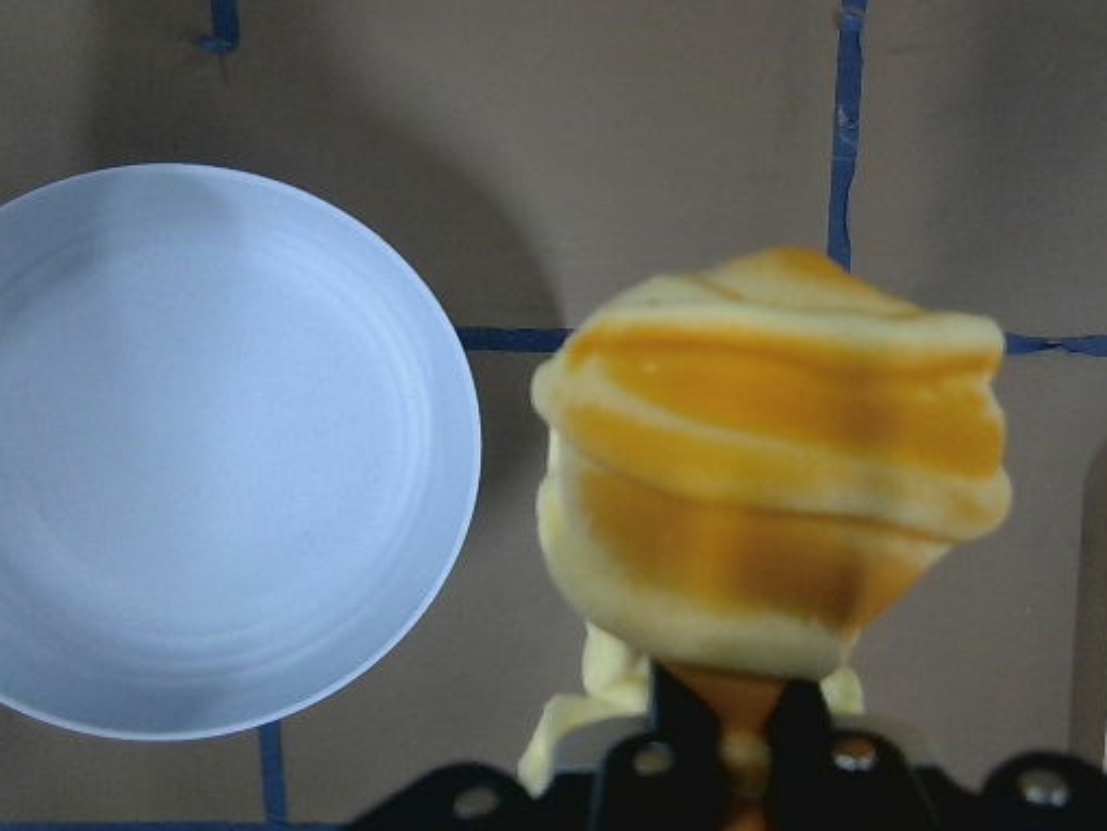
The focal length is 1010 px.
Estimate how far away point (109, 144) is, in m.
0.399
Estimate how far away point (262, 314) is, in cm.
41.3
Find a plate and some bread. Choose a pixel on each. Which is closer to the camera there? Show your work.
Plate: at (190, 442), depth ≈ 42.7 cm
Bread: at (777, 481), depth ≈ 13.6 cm
Compare the depths: 13.6 < 42.7
Answer: bread
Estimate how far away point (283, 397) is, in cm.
42.3
